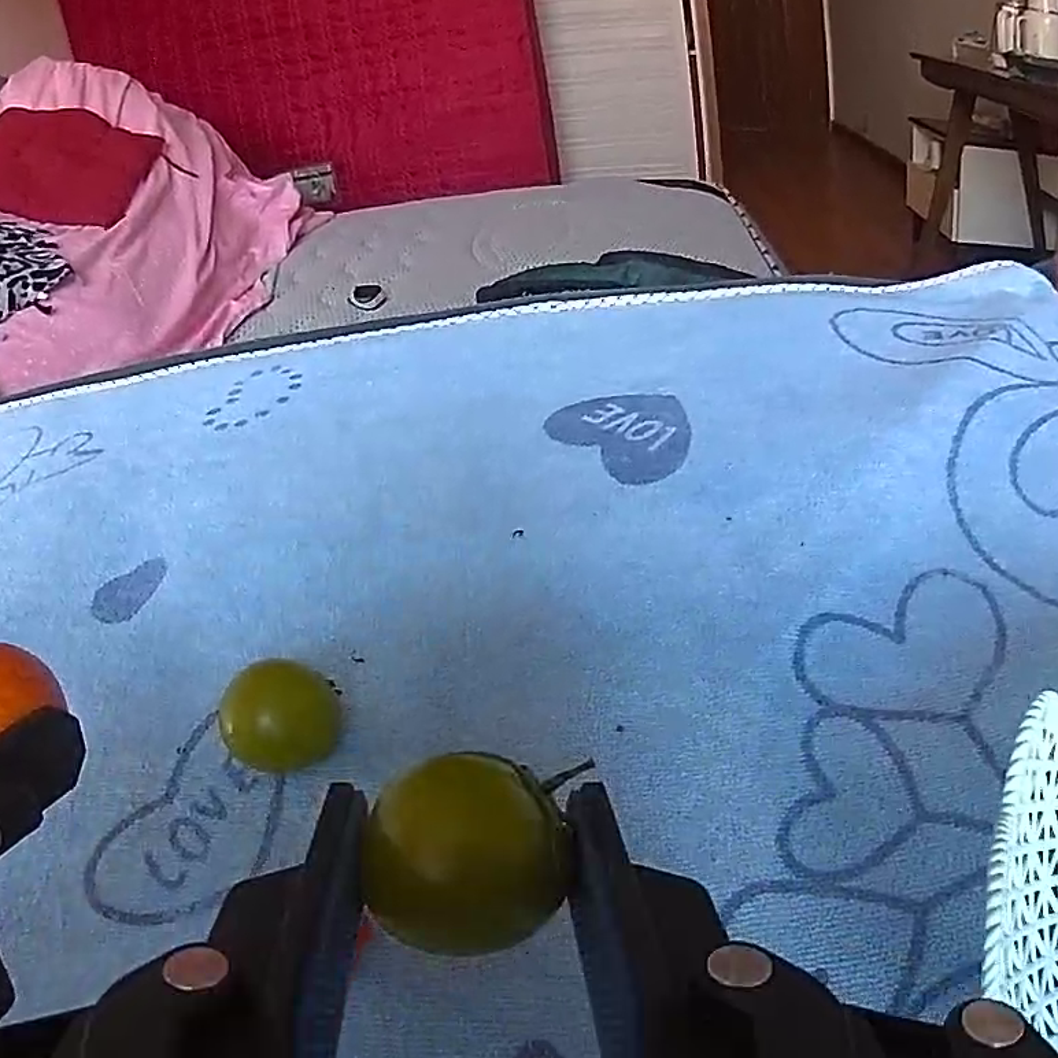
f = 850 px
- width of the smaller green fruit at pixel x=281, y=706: 3.6 centimetres
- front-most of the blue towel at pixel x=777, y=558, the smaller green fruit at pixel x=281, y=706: The smaller green fruit
